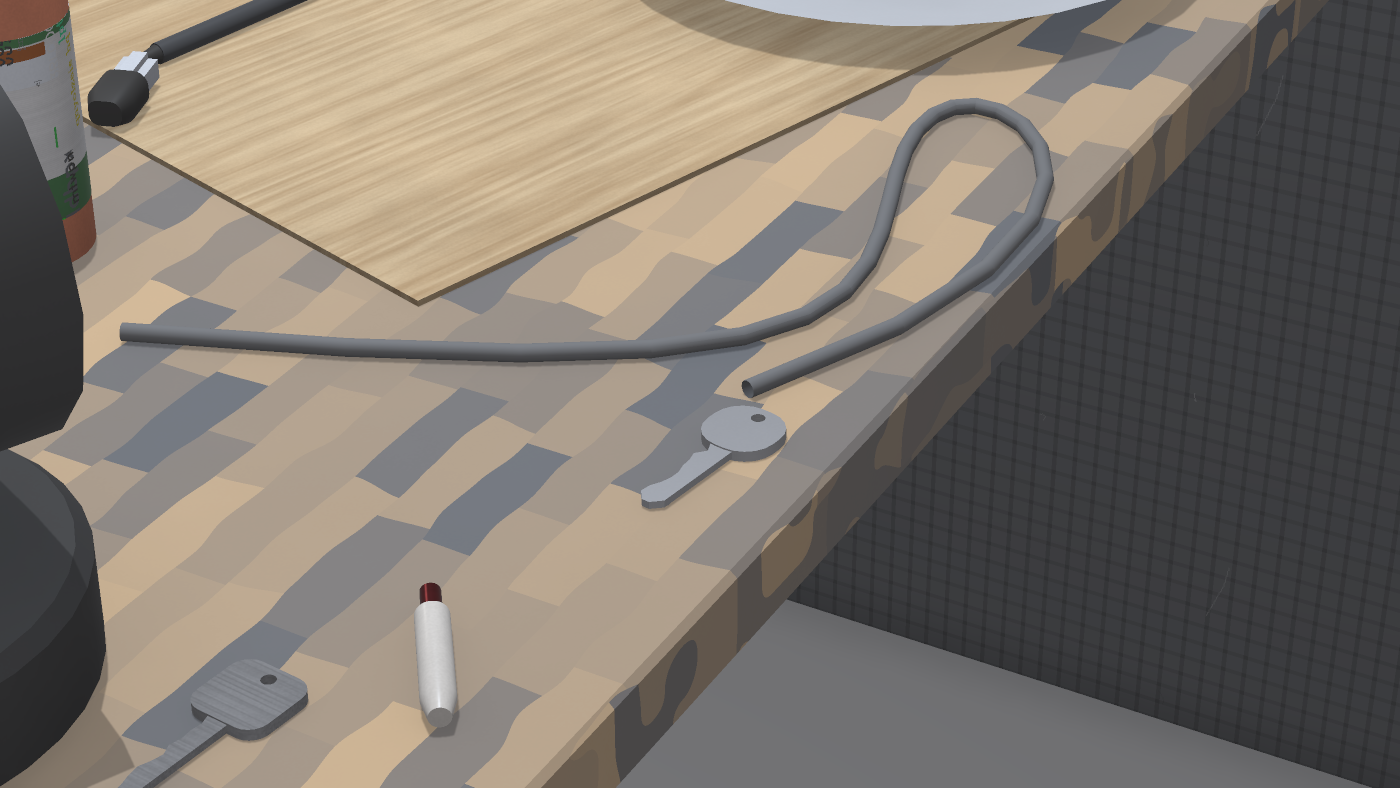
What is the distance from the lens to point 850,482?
32.92 inches

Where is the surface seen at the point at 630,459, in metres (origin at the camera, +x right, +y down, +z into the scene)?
(-0.019, 0.018, 0.827)

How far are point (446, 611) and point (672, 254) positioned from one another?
0.20 meters

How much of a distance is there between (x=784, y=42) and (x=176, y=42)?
0.20 m

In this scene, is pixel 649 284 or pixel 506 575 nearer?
pixel 506 575

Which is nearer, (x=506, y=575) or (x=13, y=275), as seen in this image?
(x=13, y=275)

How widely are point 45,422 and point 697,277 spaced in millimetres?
257

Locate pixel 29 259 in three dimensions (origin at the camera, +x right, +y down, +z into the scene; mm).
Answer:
(-146, -29, 670)

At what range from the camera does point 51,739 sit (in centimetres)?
71.7

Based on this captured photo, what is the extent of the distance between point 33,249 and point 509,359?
218 mm

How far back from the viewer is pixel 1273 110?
154.9 centimetres

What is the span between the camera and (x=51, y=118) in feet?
2.93

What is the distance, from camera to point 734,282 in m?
0.91

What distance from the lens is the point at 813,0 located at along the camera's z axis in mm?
1040

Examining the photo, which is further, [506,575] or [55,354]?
[506,575]

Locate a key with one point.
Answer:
[722, 445]

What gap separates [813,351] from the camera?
34.05 inches

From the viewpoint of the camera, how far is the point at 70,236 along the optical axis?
91.4cm
